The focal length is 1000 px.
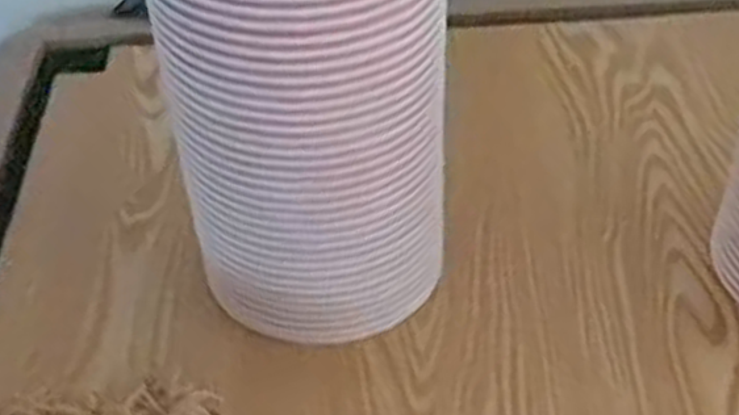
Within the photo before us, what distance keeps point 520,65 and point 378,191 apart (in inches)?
12.94

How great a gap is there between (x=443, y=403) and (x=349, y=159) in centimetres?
16.2

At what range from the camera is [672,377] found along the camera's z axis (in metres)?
0.609

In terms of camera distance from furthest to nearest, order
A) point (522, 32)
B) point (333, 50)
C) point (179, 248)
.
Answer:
point (522, 32)
point (179, 248)
point (333, 50)

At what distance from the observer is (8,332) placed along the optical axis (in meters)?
0.646

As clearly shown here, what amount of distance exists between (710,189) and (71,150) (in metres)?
0.485

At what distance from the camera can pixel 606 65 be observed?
85.4 centimetres

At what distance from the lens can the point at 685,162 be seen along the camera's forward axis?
2.481 feet

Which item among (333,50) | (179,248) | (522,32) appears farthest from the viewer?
(522,32)

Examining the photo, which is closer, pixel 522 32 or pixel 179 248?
pixel 179 248

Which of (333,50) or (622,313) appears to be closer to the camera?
(333,50)

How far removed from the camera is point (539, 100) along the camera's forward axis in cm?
81.6

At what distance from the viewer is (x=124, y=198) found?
2.445 feet

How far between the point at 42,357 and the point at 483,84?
0.407 metres

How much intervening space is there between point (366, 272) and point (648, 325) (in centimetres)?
19.2

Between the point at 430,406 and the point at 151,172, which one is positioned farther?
the point at 151,172

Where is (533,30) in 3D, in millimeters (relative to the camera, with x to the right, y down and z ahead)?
(145, -156, 893)

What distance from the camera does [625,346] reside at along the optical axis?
62.8cm

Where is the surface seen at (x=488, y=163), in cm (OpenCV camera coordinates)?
(9.0, -3.3, 75.2)

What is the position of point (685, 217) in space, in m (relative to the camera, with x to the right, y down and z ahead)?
(0.227, 0.007, 0.710)

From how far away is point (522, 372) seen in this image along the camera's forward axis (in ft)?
2.015

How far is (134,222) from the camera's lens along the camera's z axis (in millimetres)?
727

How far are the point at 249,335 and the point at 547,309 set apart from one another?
0.196 metres
